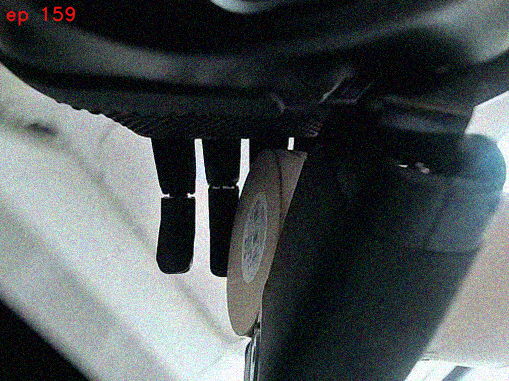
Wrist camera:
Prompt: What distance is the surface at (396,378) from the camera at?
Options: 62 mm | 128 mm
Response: 62 mm

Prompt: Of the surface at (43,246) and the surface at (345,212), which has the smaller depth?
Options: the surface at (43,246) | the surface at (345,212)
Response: the surface at (345,212)

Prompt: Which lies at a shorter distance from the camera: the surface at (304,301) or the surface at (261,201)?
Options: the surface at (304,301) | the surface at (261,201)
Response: the surface at (304,301)

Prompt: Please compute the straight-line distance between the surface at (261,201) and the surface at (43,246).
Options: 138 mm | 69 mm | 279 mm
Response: 138 mm

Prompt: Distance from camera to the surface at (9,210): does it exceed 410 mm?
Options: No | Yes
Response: No

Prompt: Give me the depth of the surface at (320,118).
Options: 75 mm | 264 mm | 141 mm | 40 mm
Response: 75 mm

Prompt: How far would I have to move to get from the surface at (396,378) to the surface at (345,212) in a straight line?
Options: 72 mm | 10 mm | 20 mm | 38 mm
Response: 38 mm

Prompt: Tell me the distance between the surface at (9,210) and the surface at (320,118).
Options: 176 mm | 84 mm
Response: 176 mm

